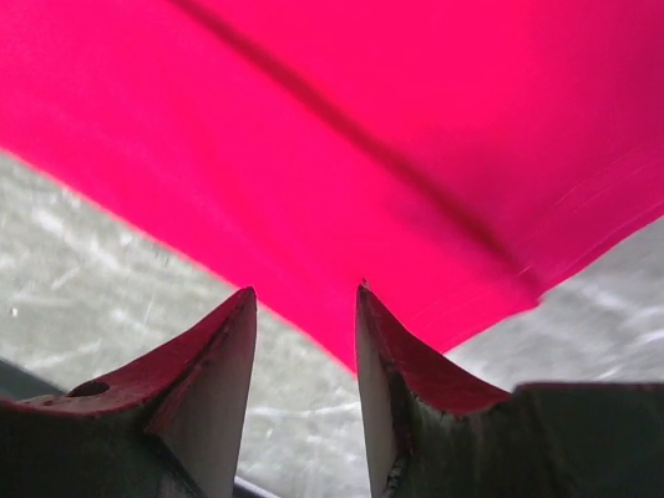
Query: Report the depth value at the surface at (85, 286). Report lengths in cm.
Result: Depth: 26.6 centimeters.
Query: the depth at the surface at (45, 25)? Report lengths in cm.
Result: Looks like 16.3 centimeters.
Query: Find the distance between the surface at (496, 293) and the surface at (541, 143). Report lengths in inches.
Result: approx 2.8 inches
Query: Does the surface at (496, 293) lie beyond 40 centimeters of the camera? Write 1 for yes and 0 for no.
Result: 0
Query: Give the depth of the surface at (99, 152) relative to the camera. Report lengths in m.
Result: About 0.197 meters.
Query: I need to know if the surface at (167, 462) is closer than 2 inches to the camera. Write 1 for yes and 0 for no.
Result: 0
